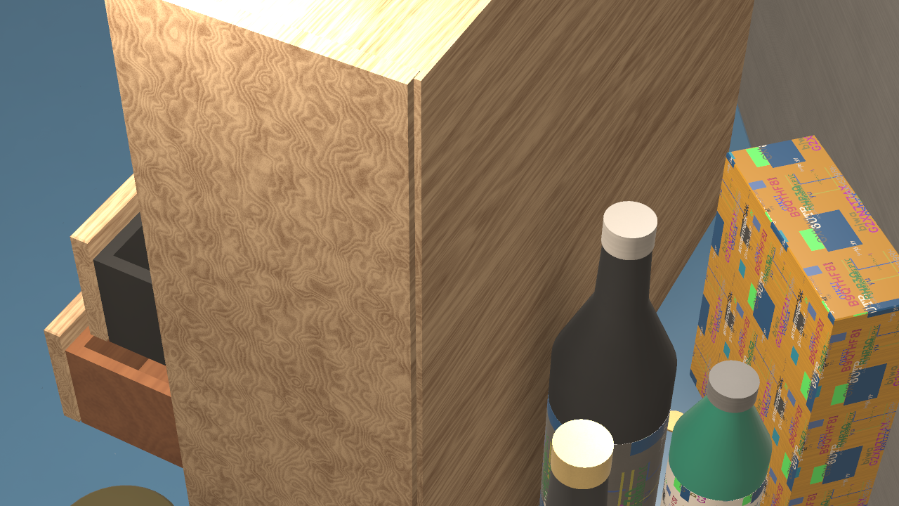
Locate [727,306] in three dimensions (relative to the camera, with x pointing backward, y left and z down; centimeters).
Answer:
(-113.3, -19.1, 3.7)

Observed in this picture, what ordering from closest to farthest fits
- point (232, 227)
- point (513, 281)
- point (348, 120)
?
1. point (348, 120)
2. point (232, 227)
3. point (513, 281)

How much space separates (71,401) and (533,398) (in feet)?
0.958

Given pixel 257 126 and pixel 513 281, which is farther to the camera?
pixel 513 281

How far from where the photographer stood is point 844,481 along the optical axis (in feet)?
3.609

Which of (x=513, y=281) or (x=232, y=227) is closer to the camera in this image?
(x=232, y=227)

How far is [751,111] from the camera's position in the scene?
2.287m

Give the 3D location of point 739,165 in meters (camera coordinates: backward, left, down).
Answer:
(-1.071, -0.188, -0.057)

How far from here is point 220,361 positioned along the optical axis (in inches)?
35.47

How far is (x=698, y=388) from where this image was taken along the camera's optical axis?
122.2cm

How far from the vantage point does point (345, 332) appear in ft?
2.716

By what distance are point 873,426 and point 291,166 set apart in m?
0.482

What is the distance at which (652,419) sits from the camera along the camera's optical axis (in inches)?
39.03

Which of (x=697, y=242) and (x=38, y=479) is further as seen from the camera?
(x=697, y=242)

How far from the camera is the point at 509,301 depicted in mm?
921

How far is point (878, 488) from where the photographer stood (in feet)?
5.950

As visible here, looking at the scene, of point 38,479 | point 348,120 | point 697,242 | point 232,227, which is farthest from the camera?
point 697,242

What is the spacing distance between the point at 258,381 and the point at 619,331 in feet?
0.694

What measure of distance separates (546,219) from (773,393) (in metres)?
0.248

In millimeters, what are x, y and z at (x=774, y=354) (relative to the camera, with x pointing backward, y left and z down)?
(-1071, -211, 66)

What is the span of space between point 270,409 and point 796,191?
373 mm

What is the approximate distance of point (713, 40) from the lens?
1146 millimetres

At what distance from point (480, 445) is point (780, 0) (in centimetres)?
129.0
